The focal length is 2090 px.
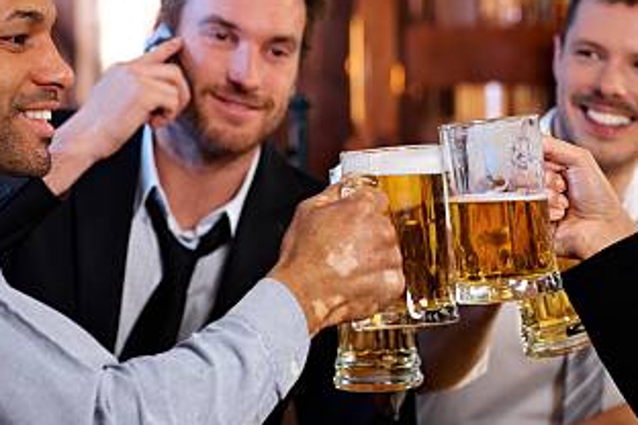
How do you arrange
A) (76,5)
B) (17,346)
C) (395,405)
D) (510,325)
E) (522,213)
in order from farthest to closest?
(76,5), (510,325), (395,405), (522,213), (17,346)

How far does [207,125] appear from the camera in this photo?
277cm

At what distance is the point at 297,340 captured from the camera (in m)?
1.74

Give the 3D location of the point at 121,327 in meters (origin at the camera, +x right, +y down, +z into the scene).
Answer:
(-0.26, 0.15, 2.72)

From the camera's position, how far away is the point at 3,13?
1787mm

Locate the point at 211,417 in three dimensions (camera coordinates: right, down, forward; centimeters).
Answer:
(-9, 16, 166)

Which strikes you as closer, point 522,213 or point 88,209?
point 522,213

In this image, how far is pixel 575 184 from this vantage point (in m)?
2.05

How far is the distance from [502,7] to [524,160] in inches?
134

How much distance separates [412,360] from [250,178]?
0.81 meters

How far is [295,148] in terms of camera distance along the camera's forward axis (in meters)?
3.85

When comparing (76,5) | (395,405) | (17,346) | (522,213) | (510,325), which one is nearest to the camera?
(17,346)

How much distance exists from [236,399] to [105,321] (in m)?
1.04

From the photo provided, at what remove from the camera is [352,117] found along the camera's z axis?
4.97 m

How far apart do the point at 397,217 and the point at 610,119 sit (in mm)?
1198

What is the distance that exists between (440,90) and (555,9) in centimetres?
41

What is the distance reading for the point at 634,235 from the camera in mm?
2029

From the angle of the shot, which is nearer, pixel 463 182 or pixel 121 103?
pixel 463 182

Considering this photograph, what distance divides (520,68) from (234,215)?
6.85 feet

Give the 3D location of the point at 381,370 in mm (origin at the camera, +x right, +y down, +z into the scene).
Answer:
(61, 155, 2046)

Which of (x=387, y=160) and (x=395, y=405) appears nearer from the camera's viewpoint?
(x=387, y=160)

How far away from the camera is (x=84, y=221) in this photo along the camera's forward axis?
2740 mm

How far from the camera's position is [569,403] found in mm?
2924
